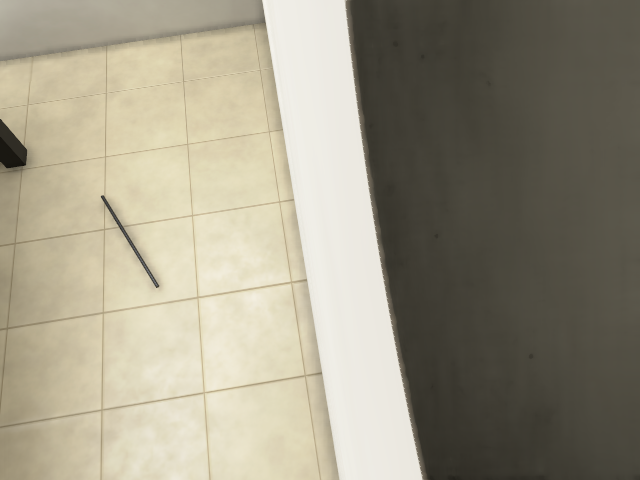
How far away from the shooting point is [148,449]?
159.5 cm

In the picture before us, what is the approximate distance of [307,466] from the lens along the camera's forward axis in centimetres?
155.9

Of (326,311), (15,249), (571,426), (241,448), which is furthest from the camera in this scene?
(15,249)

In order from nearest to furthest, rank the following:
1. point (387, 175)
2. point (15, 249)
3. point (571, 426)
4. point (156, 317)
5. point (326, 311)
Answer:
point (326, 311) < point (571, 426) < point (387, 175) < point (156, 317) < point (15, 249)

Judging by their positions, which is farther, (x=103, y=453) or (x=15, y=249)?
(x=15, y=249)

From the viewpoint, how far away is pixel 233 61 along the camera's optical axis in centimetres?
222.9

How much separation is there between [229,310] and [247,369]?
197 mm

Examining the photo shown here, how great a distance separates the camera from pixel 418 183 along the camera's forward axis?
1.220ft

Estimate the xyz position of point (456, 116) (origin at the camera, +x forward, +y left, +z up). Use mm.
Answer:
(269, -65, 59)

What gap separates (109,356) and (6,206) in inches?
27.54

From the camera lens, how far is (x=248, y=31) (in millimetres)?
2298

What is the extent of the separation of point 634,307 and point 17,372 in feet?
6.201

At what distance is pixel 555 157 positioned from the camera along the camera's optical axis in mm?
177

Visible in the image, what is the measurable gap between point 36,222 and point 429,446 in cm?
181.2

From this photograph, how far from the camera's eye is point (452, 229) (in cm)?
30.8

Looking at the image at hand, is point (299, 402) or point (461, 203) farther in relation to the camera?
point (299, 402)

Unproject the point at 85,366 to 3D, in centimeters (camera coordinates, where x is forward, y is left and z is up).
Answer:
(170.9, 70.7, -38.1)

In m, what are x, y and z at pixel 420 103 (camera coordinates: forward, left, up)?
(0.333, -0.059, 0.080)

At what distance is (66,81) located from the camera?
7.275ft

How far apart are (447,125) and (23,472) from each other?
1.724 meters

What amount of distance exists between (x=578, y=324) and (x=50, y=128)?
2266mm

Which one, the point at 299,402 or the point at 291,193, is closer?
the point at 299,402

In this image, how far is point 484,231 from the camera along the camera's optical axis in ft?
0.838
